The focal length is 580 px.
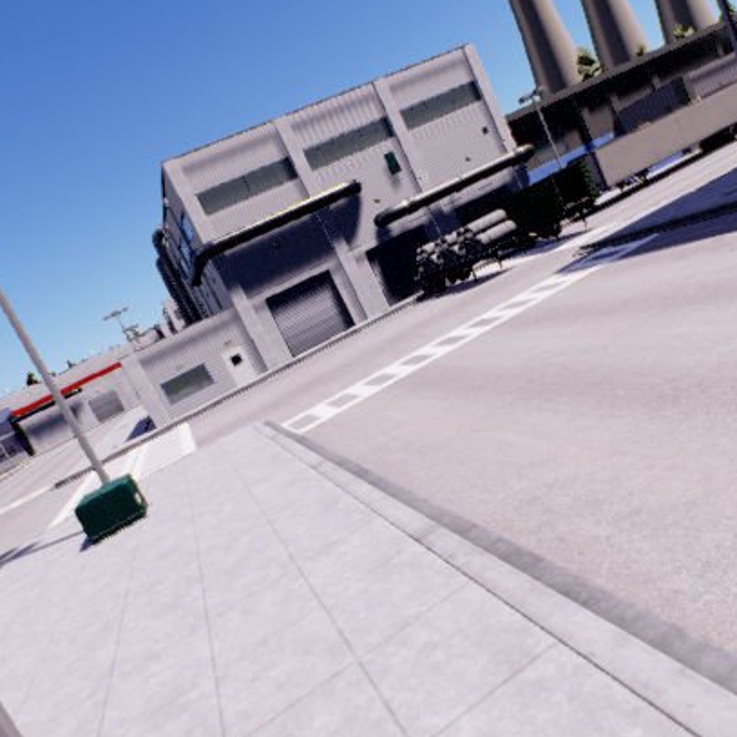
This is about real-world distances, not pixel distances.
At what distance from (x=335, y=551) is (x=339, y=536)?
0.38 m

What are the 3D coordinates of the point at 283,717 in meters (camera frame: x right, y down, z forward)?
(-0.70, 2.85, 4.71)

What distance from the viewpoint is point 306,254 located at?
3996cm

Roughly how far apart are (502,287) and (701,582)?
22.8 metres

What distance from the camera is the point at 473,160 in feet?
145

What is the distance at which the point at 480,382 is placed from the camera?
41.7 ft

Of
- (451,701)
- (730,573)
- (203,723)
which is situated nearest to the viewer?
(451,701)

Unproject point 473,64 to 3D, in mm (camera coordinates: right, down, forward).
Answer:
(7845, -22923, 43917)

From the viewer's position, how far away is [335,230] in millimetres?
40395

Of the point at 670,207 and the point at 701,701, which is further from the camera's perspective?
the point at 670,207

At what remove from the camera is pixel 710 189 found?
23.2 meters

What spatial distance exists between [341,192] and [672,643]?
38.4m

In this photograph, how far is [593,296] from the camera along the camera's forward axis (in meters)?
15.9

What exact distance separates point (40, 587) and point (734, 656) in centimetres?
1303

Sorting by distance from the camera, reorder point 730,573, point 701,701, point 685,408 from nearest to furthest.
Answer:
point 701,701
point 730,573
point 685,408

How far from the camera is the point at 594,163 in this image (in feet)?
130

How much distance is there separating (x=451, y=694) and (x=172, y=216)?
45533mm

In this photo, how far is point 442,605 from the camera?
519 cm

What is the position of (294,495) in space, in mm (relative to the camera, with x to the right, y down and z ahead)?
(-1329, 2240, 10240)

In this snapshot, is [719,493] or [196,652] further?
[196,652]

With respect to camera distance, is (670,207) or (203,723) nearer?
(203,723)

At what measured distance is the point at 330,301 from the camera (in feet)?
134

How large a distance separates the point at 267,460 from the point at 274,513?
407 cm
